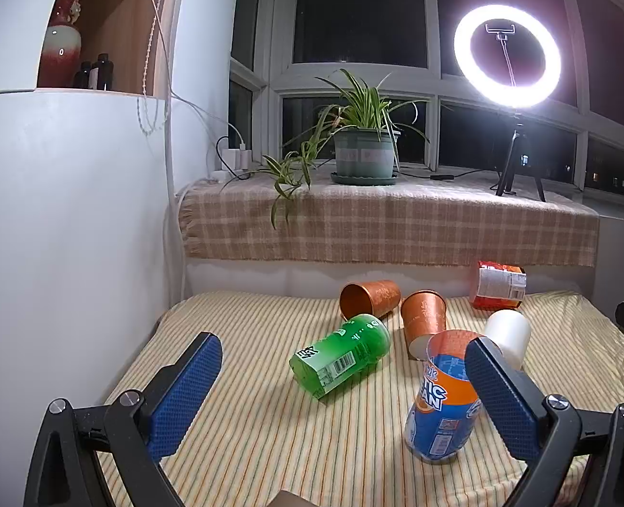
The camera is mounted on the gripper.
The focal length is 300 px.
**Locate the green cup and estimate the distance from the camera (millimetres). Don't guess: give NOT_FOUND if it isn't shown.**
column 341, row 362, 306 millimetres

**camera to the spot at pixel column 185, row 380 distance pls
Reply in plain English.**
The spot at pixel column 185, row 380 sits about 81 millimetres away.

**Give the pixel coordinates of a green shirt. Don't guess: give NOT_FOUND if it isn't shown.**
NOT_FOUND

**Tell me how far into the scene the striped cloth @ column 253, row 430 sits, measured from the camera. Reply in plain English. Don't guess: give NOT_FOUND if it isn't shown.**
I'd say 267 millimetres.

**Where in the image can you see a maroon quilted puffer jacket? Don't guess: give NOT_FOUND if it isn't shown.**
NOT_FOUND

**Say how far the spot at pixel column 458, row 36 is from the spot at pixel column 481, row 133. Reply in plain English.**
The distance is about 747 millimetres.

